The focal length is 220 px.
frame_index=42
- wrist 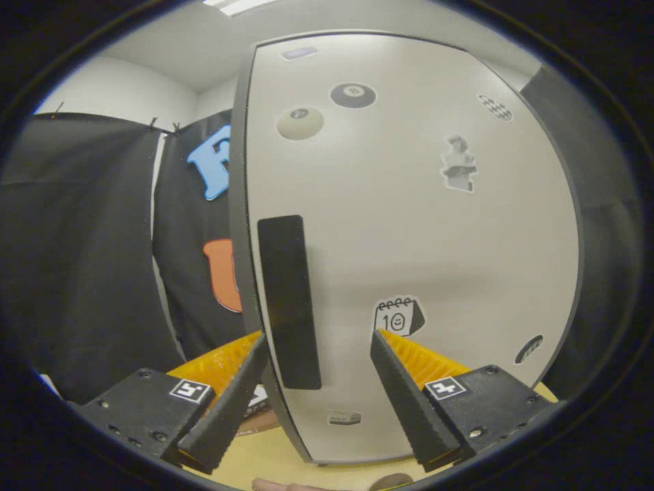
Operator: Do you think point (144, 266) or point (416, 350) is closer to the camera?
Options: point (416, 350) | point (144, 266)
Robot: point (416, 350)
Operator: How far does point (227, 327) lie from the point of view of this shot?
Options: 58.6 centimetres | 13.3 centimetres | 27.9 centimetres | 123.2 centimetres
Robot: 58.6 centimetres
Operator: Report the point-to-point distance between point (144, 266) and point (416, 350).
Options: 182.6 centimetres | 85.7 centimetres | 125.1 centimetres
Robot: 85.7 centimetres
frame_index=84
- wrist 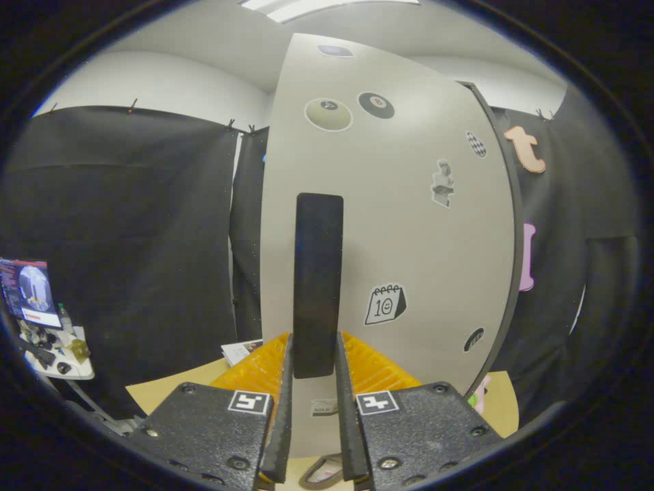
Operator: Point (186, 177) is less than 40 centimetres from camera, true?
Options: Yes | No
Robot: No
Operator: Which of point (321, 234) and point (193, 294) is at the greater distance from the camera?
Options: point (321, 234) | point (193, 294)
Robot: point (193, 294)
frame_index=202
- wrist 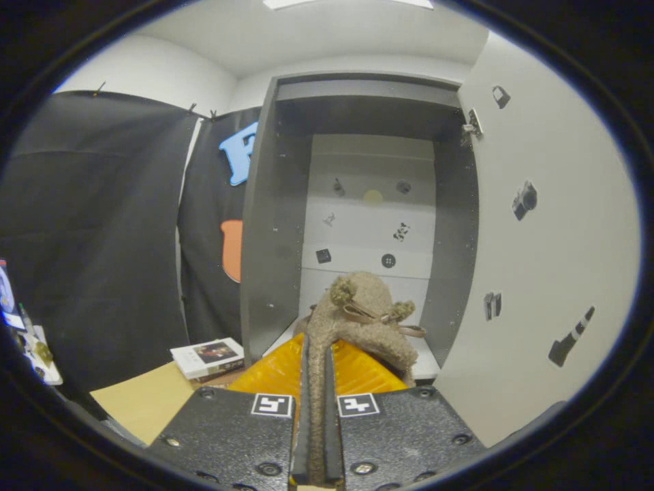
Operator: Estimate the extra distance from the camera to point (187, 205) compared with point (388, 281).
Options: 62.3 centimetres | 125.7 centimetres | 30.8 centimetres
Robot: 30.8 centimetres
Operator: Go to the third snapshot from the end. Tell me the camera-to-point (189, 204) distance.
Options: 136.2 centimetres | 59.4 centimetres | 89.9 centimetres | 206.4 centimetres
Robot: 59.4 centimetres
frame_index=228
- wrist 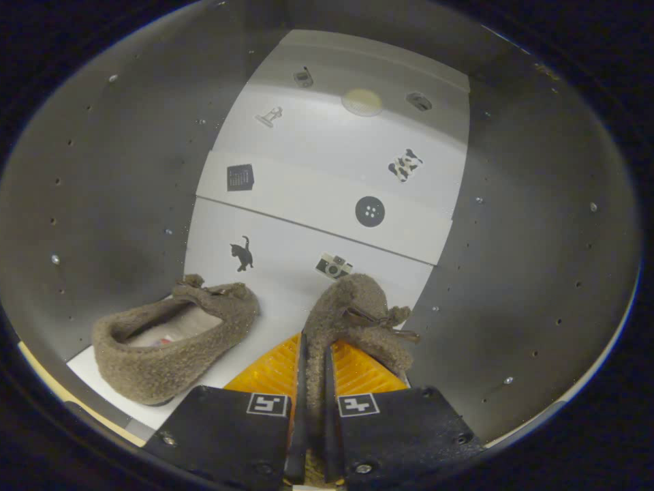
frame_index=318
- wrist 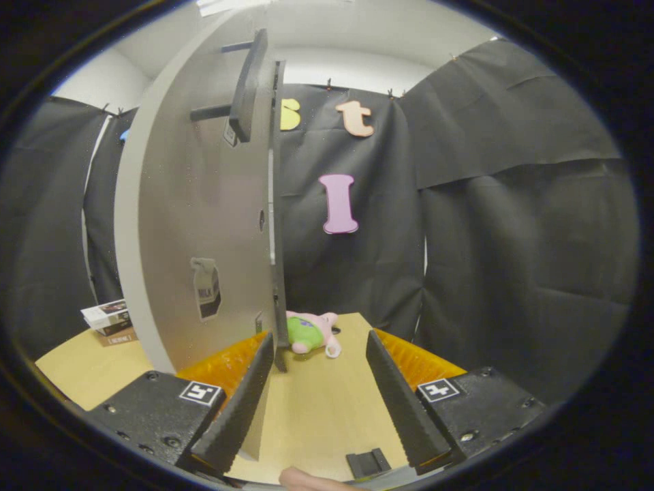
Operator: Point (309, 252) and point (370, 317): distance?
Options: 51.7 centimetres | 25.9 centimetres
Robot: 51.7 centimetres
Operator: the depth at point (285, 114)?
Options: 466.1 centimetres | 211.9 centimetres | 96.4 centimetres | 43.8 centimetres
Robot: 96.4 centimetres
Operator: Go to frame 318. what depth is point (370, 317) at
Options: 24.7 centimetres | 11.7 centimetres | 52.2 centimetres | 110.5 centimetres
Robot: 110.5 centimetres
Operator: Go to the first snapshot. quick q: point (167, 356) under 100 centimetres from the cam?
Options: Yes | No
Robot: Yes
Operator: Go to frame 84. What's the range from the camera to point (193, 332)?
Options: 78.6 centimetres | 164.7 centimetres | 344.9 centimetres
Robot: 78.6 centimetres
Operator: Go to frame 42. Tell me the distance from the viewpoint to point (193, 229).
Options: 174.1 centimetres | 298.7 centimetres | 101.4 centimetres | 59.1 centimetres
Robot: 59.1 centimetres
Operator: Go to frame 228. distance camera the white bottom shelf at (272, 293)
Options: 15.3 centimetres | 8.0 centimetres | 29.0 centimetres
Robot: 29.0 centimetres
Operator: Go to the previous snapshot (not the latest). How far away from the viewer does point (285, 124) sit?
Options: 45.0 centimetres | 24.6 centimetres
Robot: 24.6 centimetres
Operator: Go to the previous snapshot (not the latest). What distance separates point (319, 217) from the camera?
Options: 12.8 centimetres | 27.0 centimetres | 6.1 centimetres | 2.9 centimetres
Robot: 27.0 centimetres
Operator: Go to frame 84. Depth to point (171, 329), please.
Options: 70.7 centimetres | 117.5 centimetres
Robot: 70.7 centimetres
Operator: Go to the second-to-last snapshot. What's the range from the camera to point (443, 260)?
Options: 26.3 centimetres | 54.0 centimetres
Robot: 26.3 centimetres
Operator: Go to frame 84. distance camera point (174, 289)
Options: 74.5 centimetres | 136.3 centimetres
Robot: 74.5 centimetres
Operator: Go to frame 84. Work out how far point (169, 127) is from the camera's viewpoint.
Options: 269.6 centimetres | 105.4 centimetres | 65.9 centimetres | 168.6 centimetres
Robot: 65.9 centimetres
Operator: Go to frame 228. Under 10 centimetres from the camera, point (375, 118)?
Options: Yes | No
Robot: No
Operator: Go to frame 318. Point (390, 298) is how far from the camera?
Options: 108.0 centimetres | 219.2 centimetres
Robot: 108.0 centimetres
